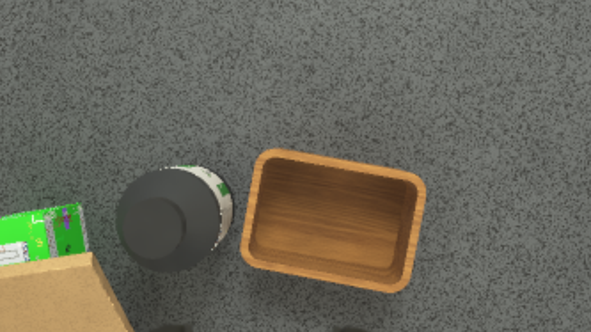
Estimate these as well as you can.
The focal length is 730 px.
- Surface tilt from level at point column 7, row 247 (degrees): 0 deg
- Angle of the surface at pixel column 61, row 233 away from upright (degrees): 0 deg
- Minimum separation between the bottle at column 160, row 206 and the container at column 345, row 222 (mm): 11 mm
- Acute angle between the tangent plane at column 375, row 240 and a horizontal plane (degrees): 0 deg
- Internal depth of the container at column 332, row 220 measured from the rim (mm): 52 mm
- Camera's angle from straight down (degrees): 2 deg
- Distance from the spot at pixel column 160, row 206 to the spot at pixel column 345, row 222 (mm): 151 mm
